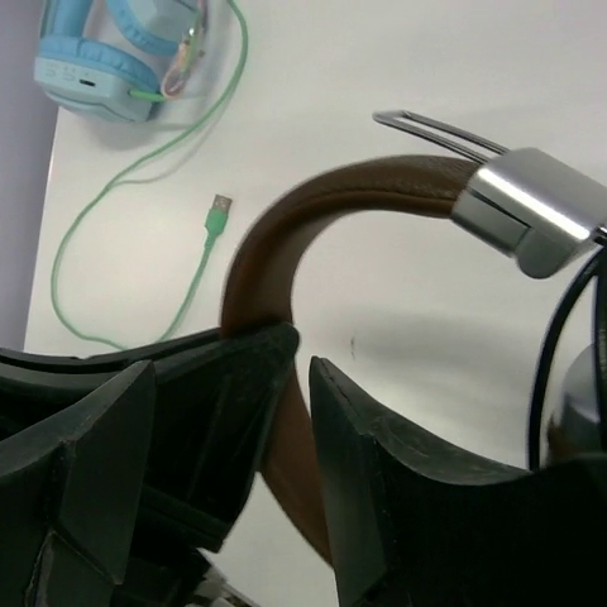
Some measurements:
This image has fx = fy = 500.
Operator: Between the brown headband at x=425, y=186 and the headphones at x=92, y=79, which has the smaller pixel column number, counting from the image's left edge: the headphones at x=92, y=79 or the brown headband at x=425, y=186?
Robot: The headphones
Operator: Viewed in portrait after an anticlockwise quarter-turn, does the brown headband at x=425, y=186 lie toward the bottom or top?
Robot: Top
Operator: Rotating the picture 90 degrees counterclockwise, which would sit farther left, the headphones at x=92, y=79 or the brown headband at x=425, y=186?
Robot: The headphones
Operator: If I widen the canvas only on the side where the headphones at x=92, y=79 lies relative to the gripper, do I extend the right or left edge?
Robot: Left
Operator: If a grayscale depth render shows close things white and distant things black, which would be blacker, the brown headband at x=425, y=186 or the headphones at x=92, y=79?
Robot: The headphones
